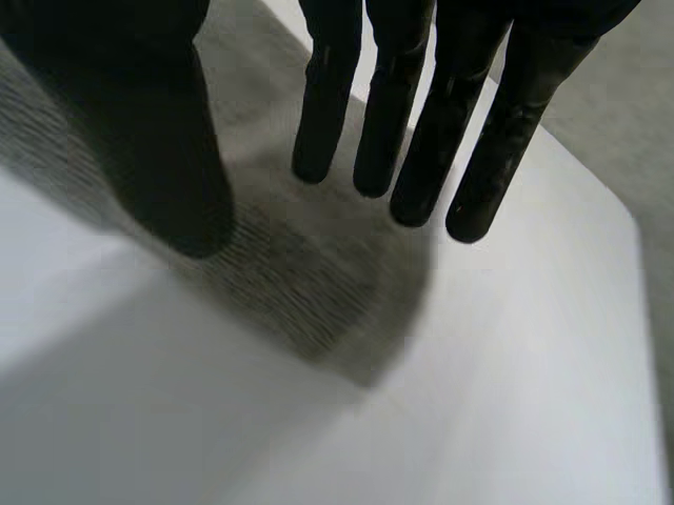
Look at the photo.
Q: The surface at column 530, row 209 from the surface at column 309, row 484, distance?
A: 30.4 cm
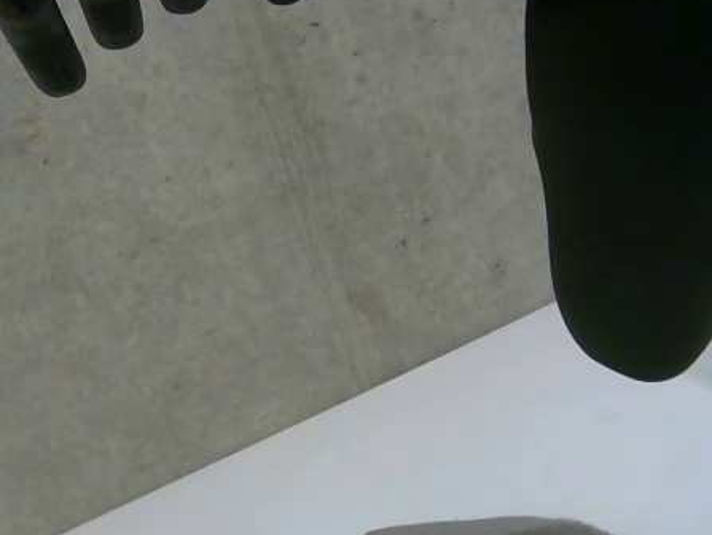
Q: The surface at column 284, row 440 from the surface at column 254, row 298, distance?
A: 16.4 cm
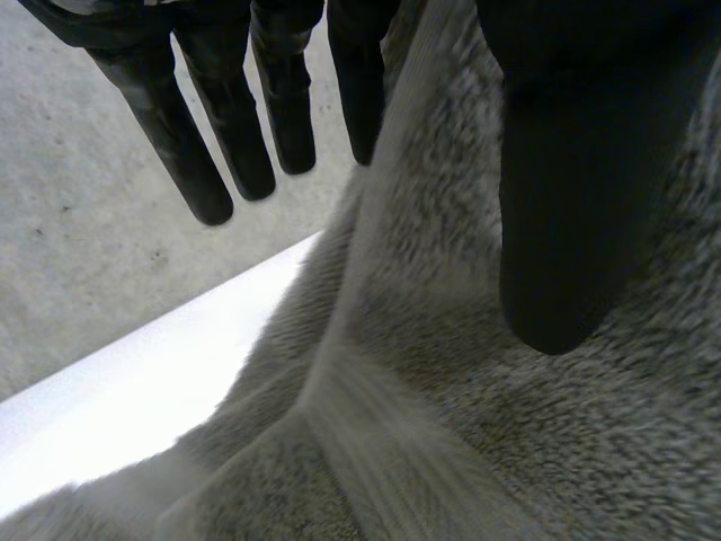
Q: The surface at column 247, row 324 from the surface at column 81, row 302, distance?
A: 23.8 cm
